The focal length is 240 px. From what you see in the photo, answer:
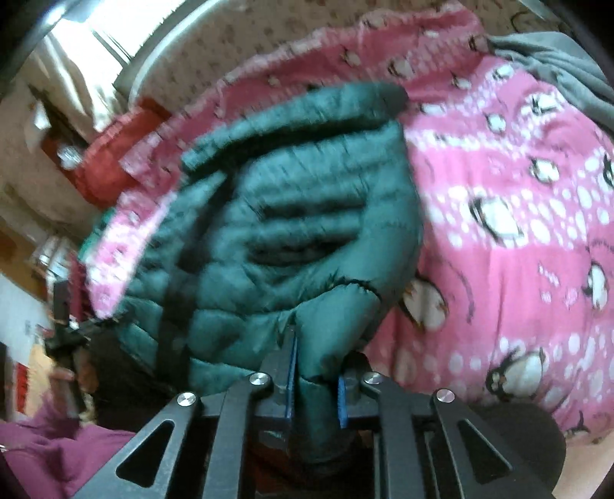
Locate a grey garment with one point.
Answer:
(557, 65)

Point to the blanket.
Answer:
(518, 230)

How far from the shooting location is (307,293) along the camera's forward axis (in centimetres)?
16.1

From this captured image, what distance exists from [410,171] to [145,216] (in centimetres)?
76.1

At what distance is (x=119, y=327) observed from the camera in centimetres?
29.0

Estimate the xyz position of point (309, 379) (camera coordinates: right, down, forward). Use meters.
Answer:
(0.000, 0.042, 0.088)

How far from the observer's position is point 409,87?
1.054 ft

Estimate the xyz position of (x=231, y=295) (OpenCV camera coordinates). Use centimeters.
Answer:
(-6.8, 2.0, 19.9)

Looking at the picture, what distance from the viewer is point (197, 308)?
0.702ft

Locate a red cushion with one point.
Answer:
(111, 161)

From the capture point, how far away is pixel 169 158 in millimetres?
624

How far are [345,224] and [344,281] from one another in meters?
0.08

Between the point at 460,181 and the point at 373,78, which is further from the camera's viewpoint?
the point at 373,78

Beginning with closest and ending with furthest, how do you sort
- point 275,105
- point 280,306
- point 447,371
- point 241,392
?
point 241,392 < point 447,371 < point 280,306 < point 275,105

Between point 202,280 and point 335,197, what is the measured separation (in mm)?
154

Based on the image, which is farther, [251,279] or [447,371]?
[251,279]

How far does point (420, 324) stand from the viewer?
6.01 inches

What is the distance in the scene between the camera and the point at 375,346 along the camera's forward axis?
0.523 feet

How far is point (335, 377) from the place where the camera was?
0.09 metres

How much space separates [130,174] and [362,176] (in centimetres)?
77.9
